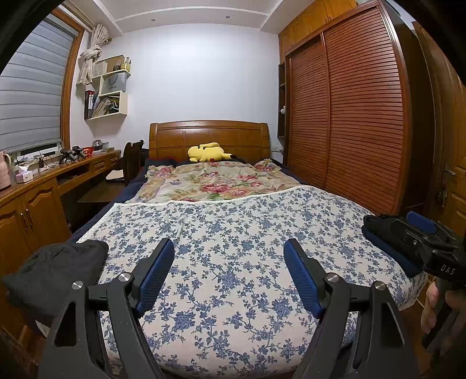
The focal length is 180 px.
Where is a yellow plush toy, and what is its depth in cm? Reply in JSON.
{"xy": [207, 153], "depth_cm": 180.0}
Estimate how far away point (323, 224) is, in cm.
71.7
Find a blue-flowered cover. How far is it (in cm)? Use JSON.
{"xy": [233, 233], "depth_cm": 68.2}
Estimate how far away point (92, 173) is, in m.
1.277
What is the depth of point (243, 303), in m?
0.355
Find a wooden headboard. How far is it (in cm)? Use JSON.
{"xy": [210, 137], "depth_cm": 194.9}
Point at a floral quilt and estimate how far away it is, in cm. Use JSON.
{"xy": [215, 181], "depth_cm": 137.5}
